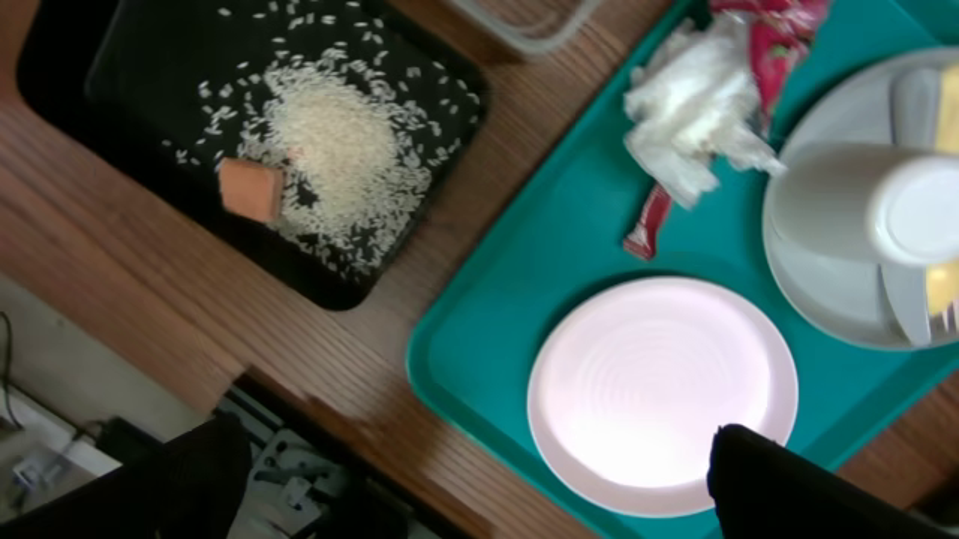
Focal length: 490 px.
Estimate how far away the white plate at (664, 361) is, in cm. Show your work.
Real size ≈ 18.7 cm
Edge pixels: (560, 478), (757, 309)
Size in pixels = sqrt((757 - 560)^2 + (478 - 309)^2) = 260 px
Depth = focal length * real size / size in pixels = 490 * 18.7 / 260 = 35.2 cm
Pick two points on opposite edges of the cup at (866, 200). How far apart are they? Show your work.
Real size ≈ 6.6 cm
Edge pixels: (860, 259), (872, 144)
Size in pixels = sqrt((872 - 860)^2 + (259 - 144)^2) = 116 px
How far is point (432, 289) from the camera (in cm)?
36.4
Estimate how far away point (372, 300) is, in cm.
37.1
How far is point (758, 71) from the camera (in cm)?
24.0
